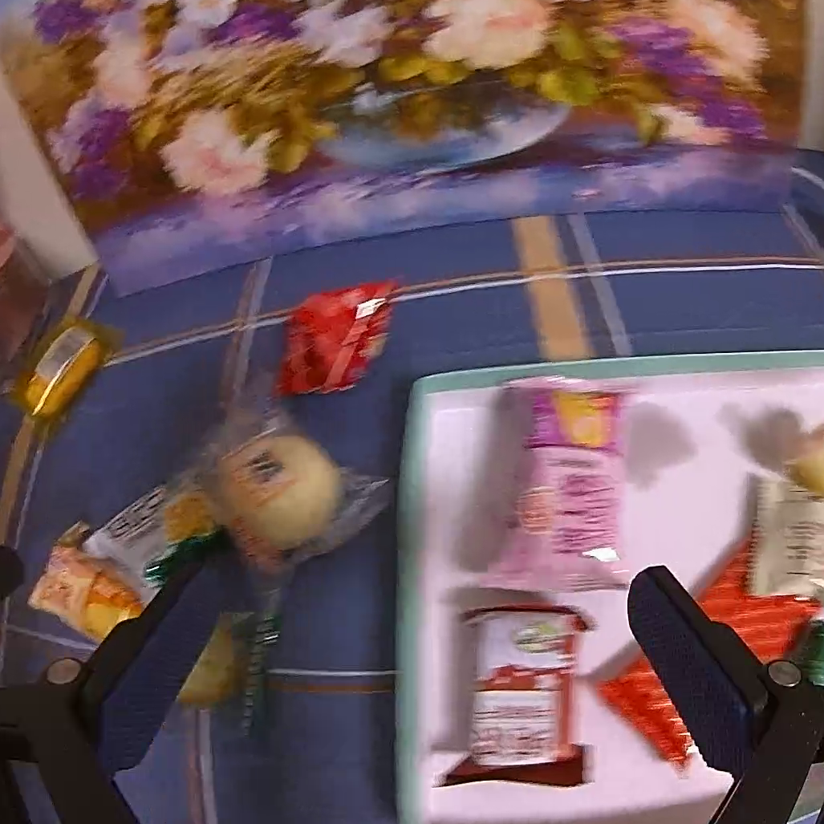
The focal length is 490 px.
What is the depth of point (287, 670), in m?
0.213
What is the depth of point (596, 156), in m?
0.289
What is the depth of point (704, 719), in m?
0.064
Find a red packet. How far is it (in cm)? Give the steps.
Pixel: (337, 332)
Endpoints: (287, 330), (384, 344)
Size in pixels = sqrt((384 - 287)^2 + (344 - 330)^2) = 98 px
True size: about 5.4 cm
Distance from the camera = focal length * true size / size in pixels = 490 * 5.4 / 98 = 27.0 cm
